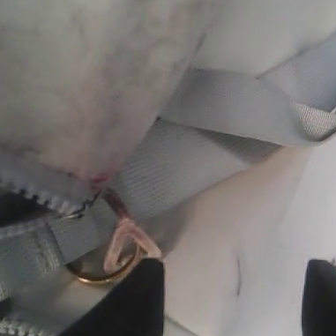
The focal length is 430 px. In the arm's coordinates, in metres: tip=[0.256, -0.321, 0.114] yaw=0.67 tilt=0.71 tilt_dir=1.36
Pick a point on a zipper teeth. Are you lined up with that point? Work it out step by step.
Zipper teeth: pixel (12, 176)
Going straight down, the gripper lands at: (133, 256)
Offset right in the picture ~ -0.053 m
Offset up in the picture ~ 0.030 m
Picture right, in the arm's axes = (cos(yaw), sin(yaw)) = (cos(0.67), sin(0.67)) = (0.784, 0.621)
Picture up, in the arm's axes = (-sin(yaw), cos(yaw)) = (-0.621, 0.784)
Move = offset right * picture right + offset up * picture up = -0.053 * (0.784, 0.621) + 0.030 * (-0.621, 0.784) = (-0.060, -0.009) m
Target = tip + move = (0.256, -0.321) + (-0.060, -0.009) = (0.196, -0.330) m
Length of the move = sqrt((-0.060)**2 + (-0.009)**2) = 0.061 m
Lined up (within 0.02 m)? 0.061 >= 0.02, so no
